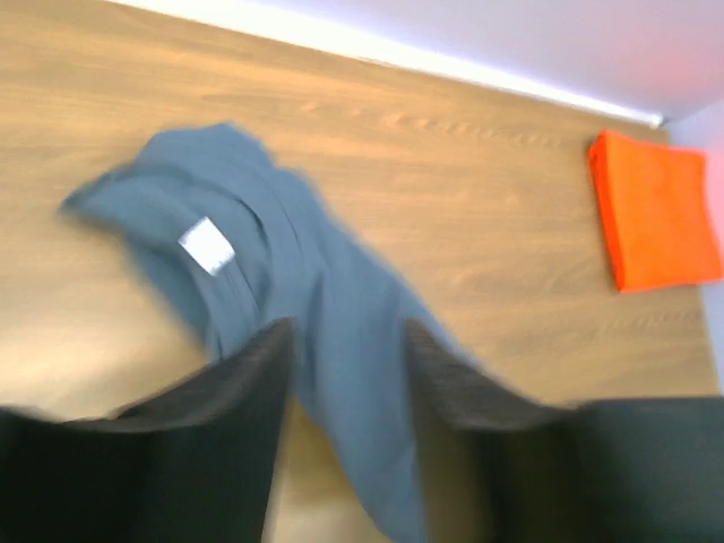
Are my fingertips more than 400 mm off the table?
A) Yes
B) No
B) No
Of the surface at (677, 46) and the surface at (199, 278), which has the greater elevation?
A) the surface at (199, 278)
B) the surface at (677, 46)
B) the surface at (677, 46)
